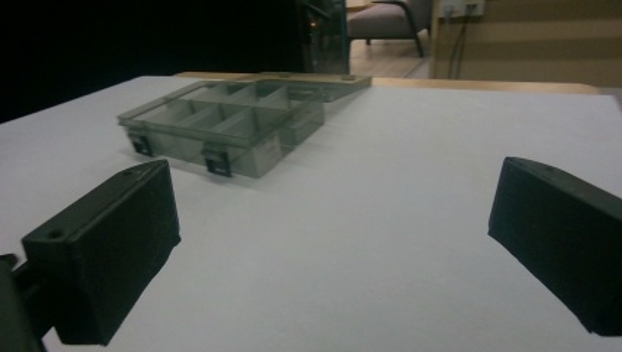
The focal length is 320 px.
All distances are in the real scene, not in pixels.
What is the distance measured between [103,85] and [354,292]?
86.5 centimetres

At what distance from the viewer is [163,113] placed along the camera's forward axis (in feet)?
1.138

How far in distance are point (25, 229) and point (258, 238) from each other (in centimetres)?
20.8

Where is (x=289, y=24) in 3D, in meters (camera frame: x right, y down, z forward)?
(-0.094, -0.690, 1.448)

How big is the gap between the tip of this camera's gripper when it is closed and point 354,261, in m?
0.089

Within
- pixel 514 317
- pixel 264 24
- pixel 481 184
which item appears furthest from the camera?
pixel 264 24

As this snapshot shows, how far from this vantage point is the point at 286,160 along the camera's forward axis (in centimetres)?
30.5

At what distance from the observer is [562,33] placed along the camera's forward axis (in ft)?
3.699

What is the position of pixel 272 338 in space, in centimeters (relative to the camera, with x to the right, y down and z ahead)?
(-1.9, 7.9, 15.5)

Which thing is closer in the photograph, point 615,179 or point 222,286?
point 222,286

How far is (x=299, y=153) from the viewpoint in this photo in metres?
0.314

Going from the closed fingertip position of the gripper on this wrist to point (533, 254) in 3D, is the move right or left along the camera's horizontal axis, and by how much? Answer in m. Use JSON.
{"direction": "right", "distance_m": 0.046}

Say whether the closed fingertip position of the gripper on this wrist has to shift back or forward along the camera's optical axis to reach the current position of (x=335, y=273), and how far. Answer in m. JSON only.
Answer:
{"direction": "forward", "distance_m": 0.071}

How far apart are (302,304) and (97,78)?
2.762ft

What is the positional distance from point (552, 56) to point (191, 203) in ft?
4.678

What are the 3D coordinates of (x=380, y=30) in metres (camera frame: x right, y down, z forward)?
(0.580, -1.204, 2.626)

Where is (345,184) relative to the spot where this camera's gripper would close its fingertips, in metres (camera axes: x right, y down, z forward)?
(0.019, 0.000, 0.145)

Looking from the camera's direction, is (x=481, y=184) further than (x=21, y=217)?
No

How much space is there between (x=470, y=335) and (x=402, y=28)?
299.0 cm

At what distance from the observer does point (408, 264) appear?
0.590ft

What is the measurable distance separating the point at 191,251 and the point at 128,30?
0.902 metres

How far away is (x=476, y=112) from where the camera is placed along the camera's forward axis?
0.333 m

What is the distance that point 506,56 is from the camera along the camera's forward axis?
1264 mm

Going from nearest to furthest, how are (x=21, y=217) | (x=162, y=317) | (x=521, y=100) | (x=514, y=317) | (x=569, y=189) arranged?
(x=569, y=189) < (x=514, y=317) < (x=162, y=317) < (x=21, y=217) < (x=521, y=100)

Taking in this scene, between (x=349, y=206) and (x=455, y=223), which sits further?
(x=349, y=206)

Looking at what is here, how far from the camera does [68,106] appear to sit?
1.934 ft

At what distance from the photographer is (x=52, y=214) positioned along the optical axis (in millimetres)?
278
